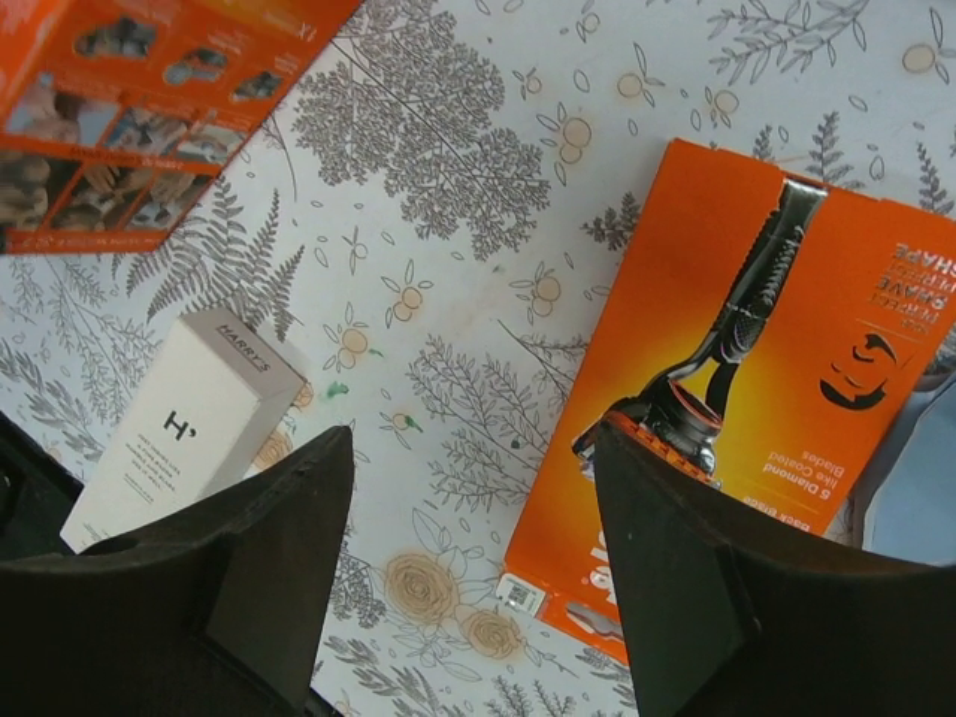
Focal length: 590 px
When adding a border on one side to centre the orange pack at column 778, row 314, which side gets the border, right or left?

Right

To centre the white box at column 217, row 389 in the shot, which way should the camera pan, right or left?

Left

